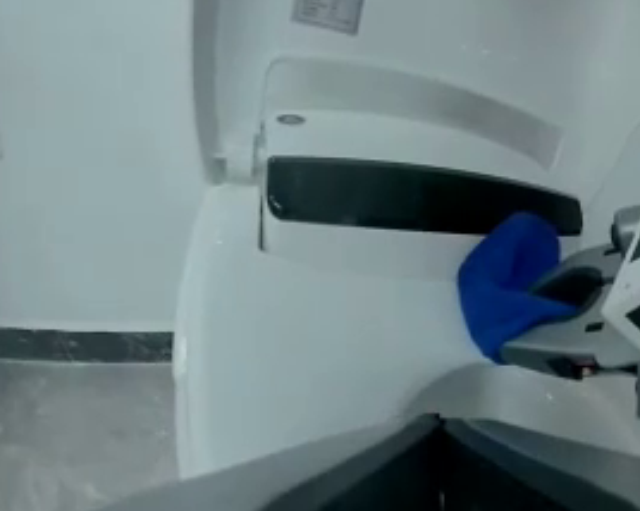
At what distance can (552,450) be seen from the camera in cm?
7.2

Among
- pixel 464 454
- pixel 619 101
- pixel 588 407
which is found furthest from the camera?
pixel 619 101

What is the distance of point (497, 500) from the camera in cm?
7.1

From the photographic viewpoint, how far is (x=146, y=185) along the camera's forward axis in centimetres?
46.3

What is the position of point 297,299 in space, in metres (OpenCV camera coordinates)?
(-0.014, 0.027, 0.222)

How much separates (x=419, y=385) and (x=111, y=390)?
0.634 metres

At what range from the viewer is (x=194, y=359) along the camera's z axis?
19.0 cm

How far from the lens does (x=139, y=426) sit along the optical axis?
601mm

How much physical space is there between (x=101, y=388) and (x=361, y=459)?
72.3 centimetres

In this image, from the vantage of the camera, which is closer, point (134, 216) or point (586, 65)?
point (586, 65)

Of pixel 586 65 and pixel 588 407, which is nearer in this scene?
pixel 588 407

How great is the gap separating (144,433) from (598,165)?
2.578 ft

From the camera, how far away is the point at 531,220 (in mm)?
251

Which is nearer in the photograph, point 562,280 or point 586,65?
point 562,280

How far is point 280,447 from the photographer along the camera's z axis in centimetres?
16.7

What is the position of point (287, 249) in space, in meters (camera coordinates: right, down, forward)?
(-0.021, -0.004, 0.235)

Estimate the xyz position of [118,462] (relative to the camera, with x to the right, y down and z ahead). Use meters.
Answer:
(-0.345, 0.332, 0.548)

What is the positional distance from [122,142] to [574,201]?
1.690 feet

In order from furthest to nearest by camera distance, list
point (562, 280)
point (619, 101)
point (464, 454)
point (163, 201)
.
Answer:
point (163, 201)
point (619, 101)
point (562, 280)
point (464, 454)

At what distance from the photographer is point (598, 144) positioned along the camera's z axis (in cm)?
30.9

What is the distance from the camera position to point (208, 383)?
180 millimetres

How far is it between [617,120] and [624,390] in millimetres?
286
